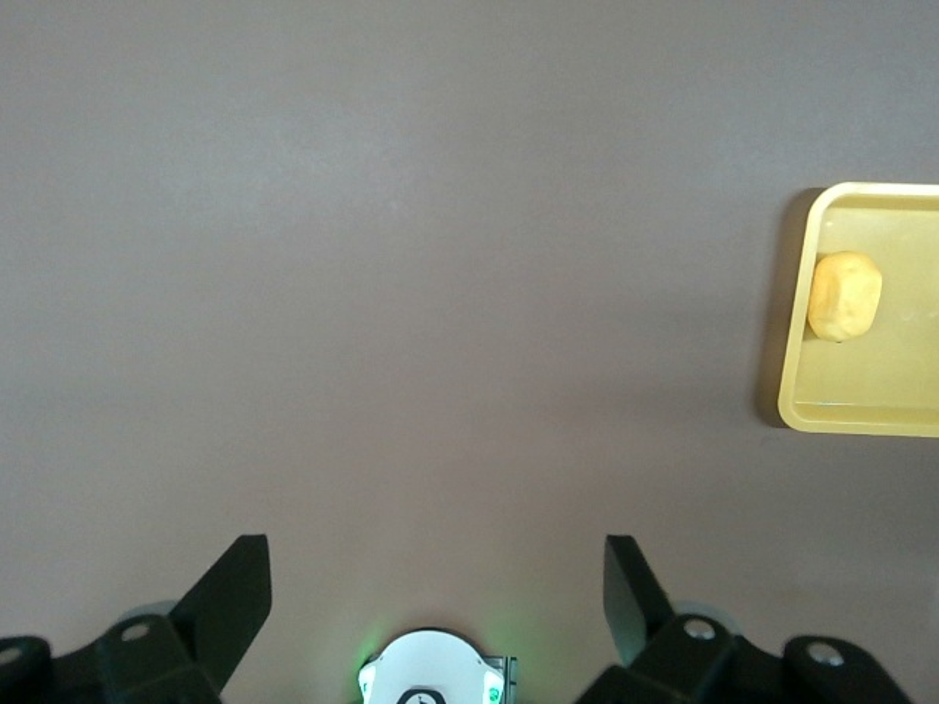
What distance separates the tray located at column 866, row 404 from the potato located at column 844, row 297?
Around 0.142 m, point to point.

